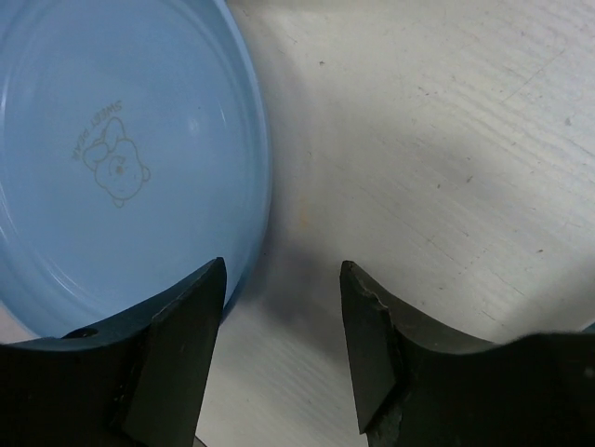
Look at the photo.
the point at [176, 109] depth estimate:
0.16 metres
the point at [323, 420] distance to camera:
0.17 metres
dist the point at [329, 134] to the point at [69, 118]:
0.14 metres
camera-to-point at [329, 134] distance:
0.14 metres
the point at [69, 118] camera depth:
0.19 metres
